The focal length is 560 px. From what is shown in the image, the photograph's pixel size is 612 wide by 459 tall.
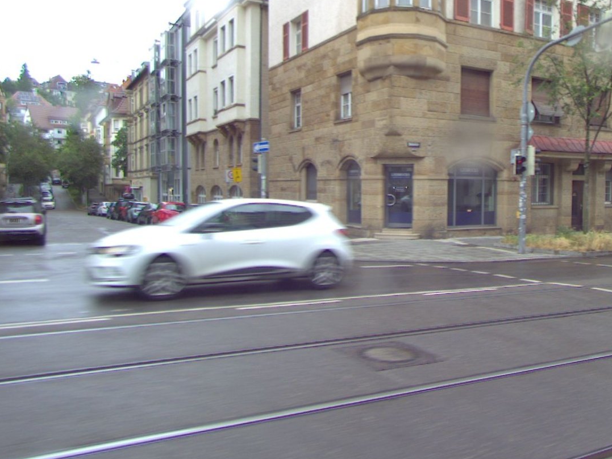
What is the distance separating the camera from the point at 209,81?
38241mm

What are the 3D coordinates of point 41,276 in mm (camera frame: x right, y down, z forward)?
(-4330, 724, 9804)

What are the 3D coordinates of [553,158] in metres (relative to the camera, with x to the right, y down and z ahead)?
(10.25, -2.80, 22.10)

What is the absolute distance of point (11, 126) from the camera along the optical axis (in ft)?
224

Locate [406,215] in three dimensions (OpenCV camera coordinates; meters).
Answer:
(3.67, -0.50, 20.10)

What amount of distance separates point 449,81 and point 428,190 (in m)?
3.87

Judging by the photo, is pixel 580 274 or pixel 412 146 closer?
pixel 580 274

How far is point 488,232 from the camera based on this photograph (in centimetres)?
2034

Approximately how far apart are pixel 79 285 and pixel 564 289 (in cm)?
743

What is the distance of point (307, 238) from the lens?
9.13 meters

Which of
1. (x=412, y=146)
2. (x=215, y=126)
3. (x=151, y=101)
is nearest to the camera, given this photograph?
(x=412, y=146)

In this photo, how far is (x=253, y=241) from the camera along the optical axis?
876 centimetres

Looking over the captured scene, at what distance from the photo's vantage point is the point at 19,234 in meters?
20.4

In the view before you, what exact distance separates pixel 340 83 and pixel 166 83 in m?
27.8

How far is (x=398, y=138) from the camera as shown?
18.9 m

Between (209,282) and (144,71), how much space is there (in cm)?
5648

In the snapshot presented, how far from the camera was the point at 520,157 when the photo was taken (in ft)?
51.8

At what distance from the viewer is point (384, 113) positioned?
1868 centimetres

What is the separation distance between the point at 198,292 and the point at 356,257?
2.69 m

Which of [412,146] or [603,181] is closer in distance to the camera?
[412,146]

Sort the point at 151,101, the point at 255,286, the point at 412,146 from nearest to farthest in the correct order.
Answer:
the point at 255,286, the point at 412,146, the point at 151,101

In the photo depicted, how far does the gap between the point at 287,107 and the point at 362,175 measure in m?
7.89

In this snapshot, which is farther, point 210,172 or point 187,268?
point 210,172
